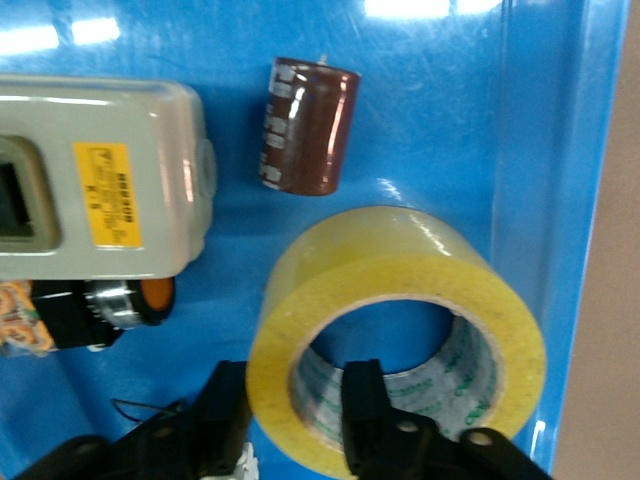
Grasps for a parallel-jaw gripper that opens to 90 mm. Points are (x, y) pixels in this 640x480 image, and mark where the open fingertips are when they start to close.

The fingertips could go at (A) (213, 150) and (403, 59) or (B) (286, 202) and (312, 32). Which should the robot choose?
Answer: B

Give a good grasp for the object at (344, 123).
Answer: [[237, 53], [370, 189]]

